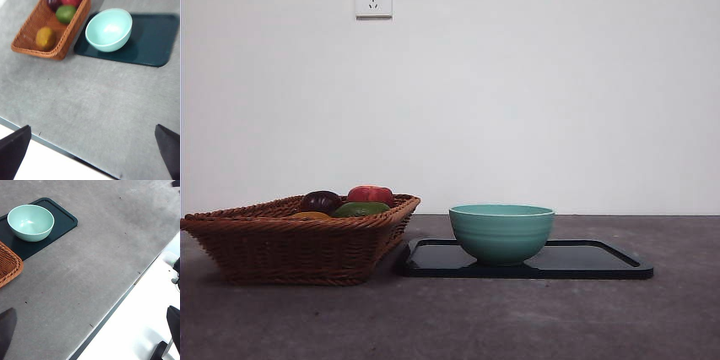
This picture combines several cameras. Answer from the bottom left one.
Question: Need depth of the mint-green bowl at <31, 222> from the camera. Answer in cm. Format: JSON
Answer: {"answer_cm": 60.6}

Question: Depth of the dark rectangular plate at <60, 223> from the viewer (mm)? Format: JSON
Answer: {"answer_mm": 644}

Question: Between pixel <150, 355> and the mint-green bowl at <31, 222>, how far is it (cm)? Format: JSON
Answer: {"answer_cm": 47.8}

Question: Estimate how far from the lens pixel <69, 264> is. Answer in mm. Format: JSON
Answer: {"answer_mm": 560}

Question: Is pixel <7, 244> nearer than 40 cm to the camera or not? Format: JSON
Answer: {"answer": false}

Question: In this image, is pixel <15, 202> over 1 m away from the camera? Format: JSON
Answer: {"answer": false}

